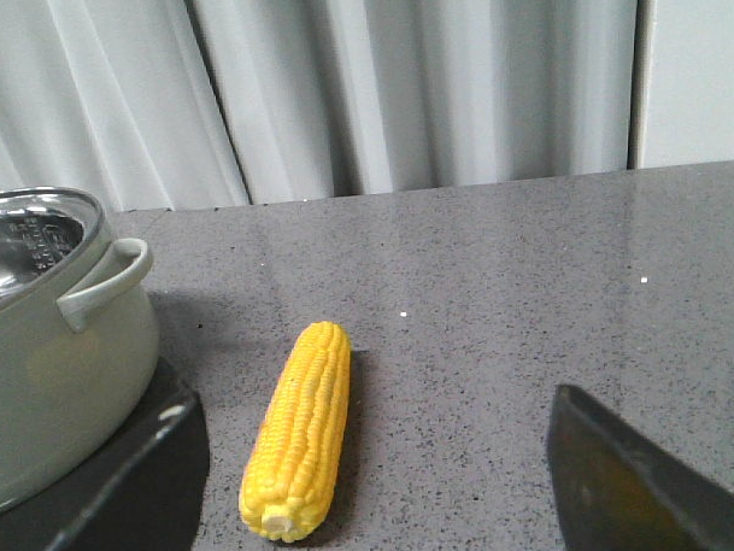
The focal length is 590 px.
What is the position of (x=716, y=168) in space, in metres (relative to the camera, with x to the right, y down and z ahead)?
(0.366, -0.112, 0.618)

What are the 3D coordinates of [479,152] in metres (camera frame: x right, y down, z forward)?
(0.133, -0.145, 0.695)

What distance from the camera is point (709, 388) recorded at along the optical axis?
1.200ft

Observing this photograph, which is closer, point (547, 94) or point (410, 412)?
point (410, 412)

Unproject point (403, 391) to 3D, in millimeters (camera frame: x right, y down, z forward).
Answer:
(25, 80, 410)

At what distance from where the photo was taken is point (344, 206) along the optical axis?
689 mm

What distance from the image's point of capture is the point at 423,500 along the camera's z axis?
33.2 centimetres

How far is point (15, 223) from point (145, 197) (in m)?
0.313

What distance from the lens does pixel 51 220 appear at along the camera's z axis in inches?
18.19

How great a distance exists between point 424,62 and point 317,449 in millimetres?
490

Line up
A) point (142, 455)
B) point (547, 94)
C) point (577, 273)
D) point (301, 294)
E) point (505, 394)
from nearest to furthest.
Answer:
point (142, 455)
point (505, 394)
point (577, 273)
point (301, 294)
point (547, 94)

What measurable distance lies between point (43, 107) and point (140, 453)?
791 mm

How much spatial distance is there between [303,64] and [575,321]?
0.425m

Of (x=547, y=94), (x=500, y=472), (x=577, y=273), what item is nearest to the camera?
(x=500, y=472)

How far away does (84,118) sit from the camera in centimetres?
75.7

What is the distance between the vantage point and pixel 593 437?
95 millimetres

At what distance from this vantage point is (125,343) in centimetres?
40.2

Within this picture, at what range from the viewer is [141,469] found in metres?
0.087

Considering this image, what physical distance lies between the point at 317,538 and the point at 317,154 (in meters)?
0.493

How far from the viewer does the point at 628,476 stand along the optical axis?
0.277ft

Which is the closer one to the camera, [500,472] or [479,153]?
[500,472]

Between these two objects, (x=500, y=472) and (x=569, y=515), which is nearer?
(x=569, y=515)
